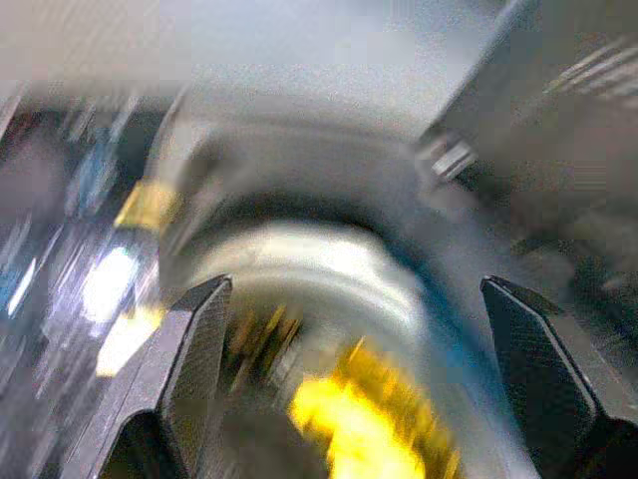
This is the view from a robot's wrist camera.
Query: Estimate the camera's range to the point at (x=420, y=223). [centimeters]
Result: 40.2cm
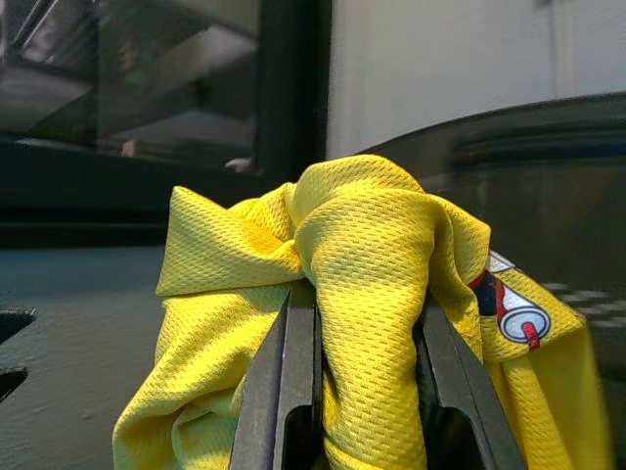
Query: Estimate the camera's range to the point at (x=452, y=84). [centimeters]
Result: 56.7cm
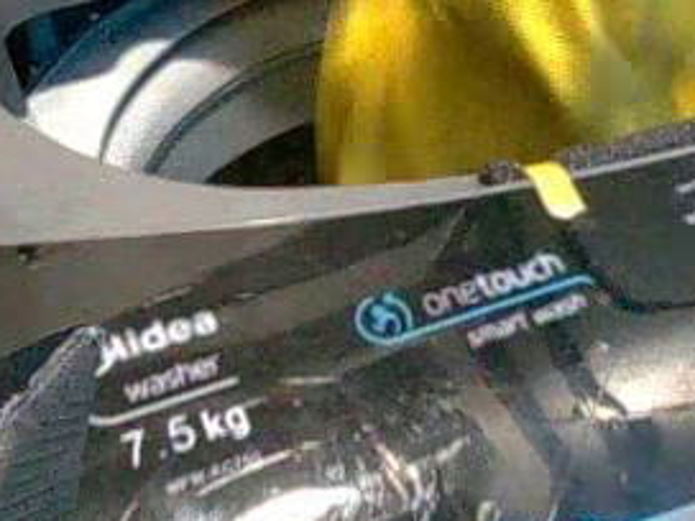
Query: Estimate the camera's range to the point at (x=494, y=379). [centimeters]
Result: 20.1cm
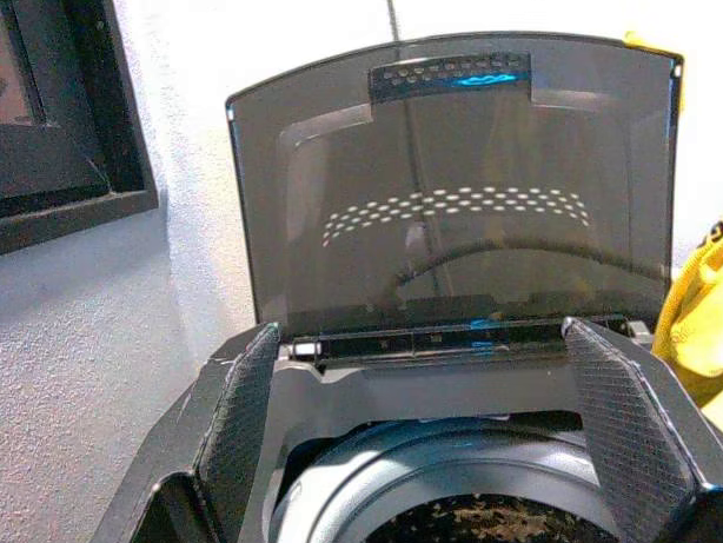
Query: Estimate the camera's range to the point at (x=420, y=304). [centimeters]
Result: 49.6cm
